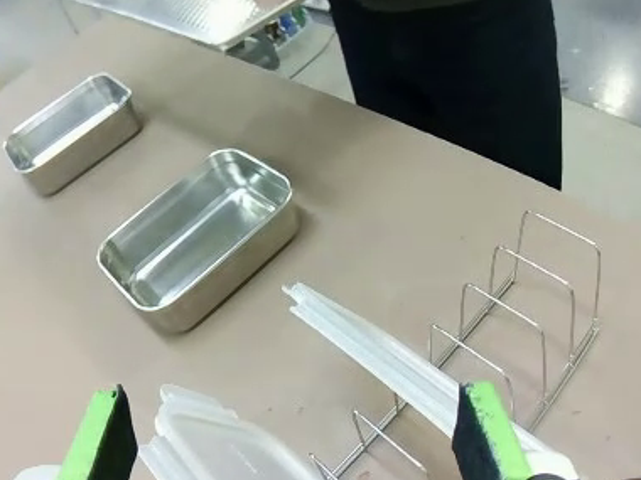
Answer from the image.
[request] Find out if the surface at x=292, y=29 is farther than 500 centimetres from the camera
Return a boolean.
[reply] False
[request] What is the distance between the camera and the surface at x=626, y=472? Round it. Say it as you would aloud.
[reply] Thirty-seven centimetres
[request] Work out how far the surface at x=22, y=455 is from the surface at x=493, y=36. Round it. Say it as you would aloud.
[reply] Seventy-one centimetres
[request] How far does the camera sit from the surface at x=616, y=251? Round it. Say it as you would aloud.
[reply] Forty-nine centimetres
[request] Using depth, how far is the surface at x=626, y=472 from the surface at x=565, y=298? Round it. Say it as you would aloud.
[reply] Fifteen centimetres
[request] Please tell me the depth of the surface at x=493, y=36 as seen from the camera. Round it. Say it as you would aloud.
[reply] Seventy-two centimetres
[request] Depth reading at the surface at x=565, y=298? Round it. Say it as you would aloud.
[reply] Forty-eight centimetres
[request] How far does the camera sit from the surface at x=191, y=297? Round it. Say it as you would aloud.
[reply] Fifty-three centimetres
